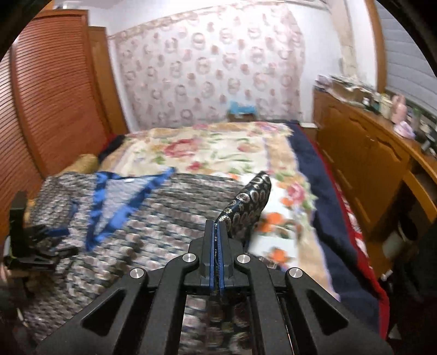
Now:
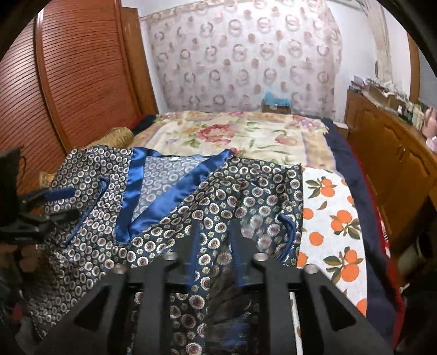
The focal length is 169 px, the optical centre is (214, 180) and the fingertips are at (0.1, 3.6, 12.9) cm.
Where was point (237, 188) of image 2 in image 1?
[173, 201]
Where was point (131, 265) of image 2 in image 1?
[94, 268]
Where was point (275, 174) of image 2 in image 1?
[210, 186]
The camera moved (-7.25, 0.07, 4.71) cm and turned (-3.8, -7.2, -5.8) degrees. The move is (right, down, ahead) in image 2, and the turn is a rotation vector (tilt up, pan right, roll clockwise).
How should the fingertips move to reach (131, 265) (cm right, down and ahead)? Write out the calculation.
In image 1: (94, 268)
Lens distortion: too large to triangulate
Depth ≈ 17.8 cm
Right of the camera ≈ -10.7 cm
Down from the camera ≈ 10.8 cm
From the fingertips = (right, down, depth) - fingertips = (-10.7, 10.8, 17.8) - (0.1, 3.6, 12.9) = (-10.8, 7.2, 4.9) cm
Between the fingers? no
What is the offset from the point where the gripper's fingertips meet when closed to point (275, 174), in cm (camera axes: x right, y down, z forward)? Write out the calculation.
In image 1: (210, 186)
Lens distortion: too large to triangulate
Depth ≈ 25.6 cm
Right of the camera ≈ 9.9 cm
Down from the camera ≈ -1.1 cm
From the fingertips = (right, down, depth) - fingertips = (9.9, -1.1, 25.6) - (0.1, 3.6, 12.9) = (9.8, -4.7, 12.7) cm
Between the fingers? no
